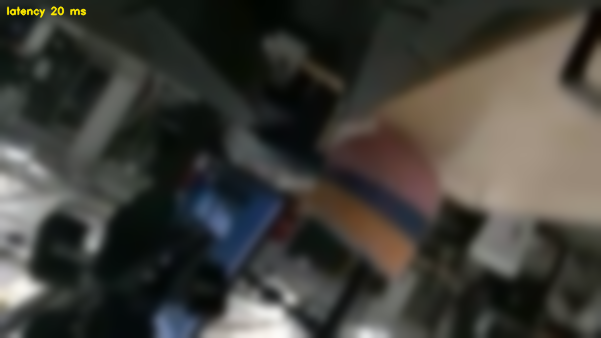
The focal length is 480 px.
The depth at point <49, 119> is four hundred sixty-seven centimetres.
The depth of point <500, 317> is four hundred centimetres.
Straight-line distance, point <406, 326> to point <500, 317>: ninety centimetres.
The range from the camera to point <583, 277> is three hundred eighty-six centimetres.
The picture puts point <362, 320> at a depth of four hundred eighty-two centimetres.
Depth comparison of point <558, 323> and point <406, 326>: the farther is point <406, 326>.
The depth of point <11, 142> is four hundred ninety-six centimetres.
